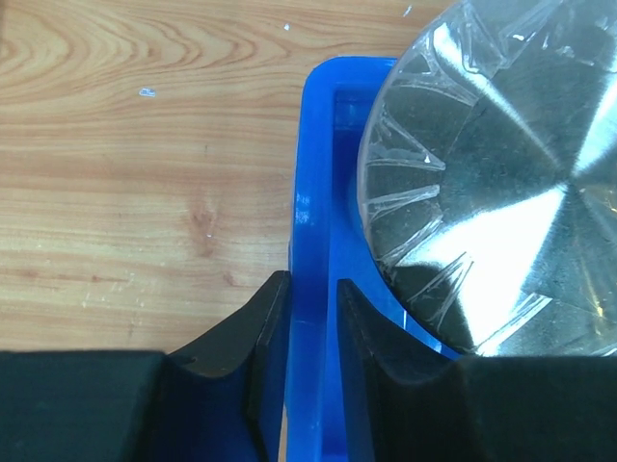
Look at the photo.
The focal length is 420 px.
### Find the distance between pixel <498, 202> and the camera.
roughly 104mm

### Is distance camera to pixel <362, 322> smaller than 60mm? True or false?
false

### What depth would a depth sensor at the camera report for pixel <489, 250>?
roughly 106mm

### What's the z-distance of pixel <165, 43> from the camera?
roughly 225mm

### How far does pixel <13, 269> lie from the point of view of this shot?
roughly 237mm

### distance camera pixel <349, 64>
roughly 141mm

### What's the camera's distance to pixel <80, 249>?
roughly 234mm

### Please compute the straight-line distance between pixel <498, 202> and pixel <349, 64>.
roughly 70mm

